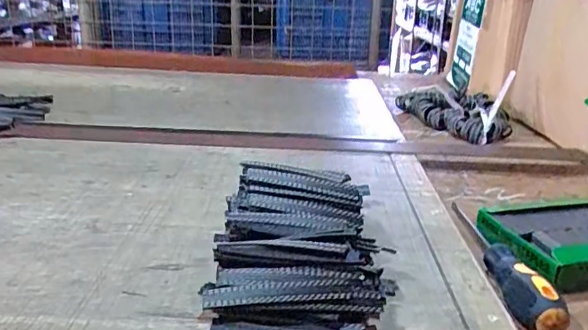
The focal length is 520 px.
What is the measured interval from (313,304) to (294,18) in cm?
125.6

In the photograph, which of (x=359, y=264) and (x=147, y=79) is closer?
(x=359, y=264)

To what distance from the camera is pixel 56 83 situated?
1.062 m

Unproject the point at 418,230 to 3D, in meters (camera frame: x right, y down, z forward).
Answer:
(0.115, 0.060, 0.483)

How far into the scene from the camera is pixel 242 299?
1.073 ft

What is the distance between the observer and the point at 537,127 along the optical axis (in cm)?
87.0

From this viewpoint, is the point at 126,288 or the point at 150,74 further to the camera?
the point at 150,74

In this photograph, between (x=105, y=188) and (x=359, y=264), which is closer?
(x=359, y=264)

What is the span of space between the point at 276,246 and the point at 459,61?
92.8 cm

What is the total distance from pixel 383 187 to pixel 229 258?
0.265m

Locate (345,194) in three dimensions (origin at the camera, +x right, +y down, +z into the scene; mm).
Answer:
(42, 24, 423)

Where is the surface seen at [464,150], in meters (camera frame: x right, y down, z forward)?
(0.237, -0.021, 0.731)

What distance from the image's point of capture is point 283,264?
0.346 m

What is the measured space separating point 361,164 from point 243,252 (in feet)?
1.044

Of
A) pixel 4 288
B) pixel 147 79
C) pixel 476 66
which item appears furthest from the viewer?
pixel 147 79

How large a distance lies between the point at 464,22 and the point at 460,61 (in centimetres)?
8.9

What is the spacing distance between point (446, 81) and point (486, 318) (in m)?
0.988

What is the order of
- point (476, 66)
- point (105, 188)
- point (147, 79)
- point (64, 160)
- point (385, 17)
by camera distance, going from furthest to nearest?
point (385, 17) > point (147, 79) > point (476, 66) > point (64, 160) > point (105, 188)

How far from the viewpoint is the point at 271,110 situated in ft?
3.211

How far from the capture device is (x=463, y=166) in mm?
708

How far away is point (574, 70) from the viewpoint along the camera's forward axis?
74.1cm

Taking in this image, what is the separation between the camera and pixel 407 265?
0.428 metres

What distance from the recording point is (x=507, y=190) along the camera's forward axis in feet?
2.096
